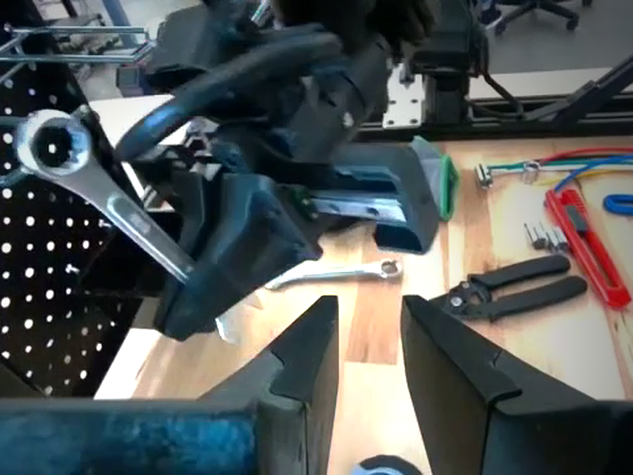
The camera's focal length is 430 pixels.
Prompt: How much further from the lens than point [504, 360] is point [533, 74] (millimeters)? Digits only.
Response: 541

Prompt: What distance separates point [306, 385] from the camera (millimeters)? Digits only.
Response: 62

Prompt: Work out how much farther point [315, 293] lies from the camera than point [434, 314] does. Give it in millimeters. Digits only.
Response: 327

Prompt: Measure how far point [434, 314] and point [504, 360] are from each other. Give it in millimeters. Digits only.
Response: 23

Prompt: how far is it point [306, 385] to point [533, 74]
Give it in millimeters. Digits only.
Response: 687

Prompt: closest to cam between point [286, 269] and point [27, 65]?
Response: point [286, 269]

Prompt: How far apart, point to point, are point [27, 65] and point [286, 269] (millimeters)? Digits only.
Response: 233

